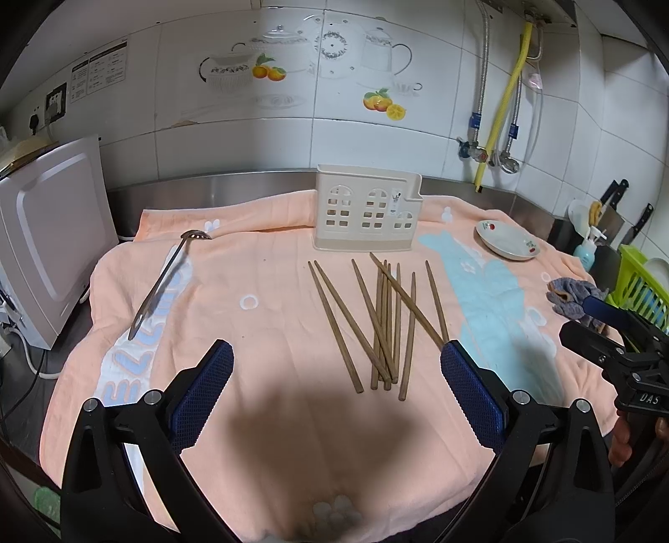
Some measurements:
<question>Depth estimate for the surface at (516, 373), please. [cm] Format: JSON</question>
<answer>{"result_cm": 25.9}</answer>
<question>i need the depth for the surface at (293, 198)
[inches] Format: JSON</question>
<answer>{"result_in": 19.2}</answer>
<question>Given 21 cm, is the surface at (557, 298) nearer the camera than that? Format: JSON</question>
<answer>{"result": false}</answer>
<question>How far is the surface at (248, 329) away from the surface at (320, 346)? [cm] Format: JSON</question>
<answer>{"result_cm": 8.9}</answer>
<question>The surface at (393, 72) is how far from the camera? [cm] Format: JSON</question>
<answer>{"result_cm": 41.1}</answer>
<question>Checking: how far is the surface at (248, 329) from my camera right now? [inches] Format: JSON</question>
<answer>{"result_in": 11.5}</answer>
